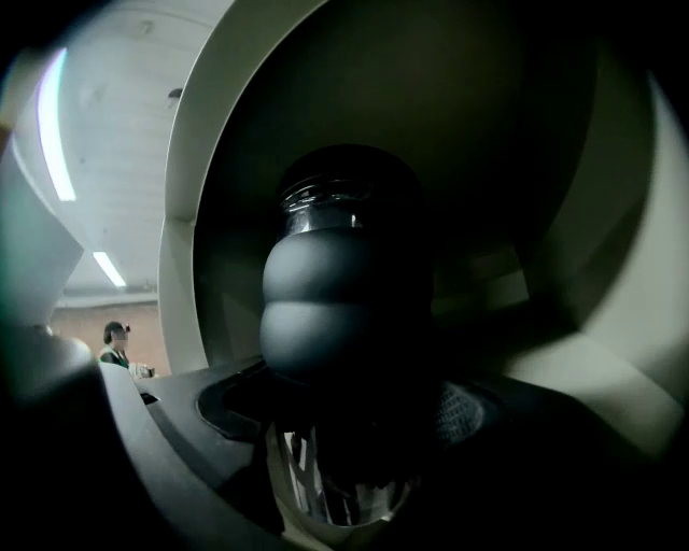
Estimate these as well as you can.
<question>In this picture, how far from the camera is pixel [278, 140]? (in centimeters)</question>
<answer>6.8 centimeters</answer>
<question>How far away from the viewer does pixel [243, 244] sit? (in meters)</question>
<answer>0.119 meters</answer>
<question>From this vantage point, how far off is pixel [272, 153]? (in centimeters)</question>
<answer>7.4 centimeters</answer>
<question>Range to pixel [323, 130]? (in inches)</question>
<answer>2.7 inches</answer>
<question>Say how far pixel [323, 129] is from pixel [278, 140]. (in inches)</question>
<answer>1.0 inches</answer>
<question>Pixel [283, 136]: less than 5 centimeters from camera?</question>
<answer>no</answer>
